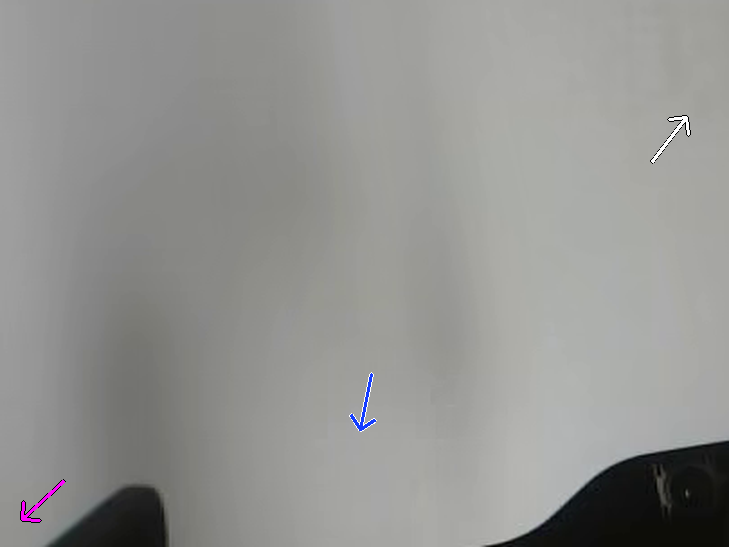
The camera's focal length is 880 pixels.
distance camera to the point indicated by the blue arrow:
33.3 centimetres
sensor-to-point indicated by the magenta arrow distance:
33.9 centimetres
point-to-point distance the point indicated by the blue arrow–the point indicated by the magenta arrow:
12.9 centimetres
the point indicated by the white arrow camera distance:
33.0 centimetres
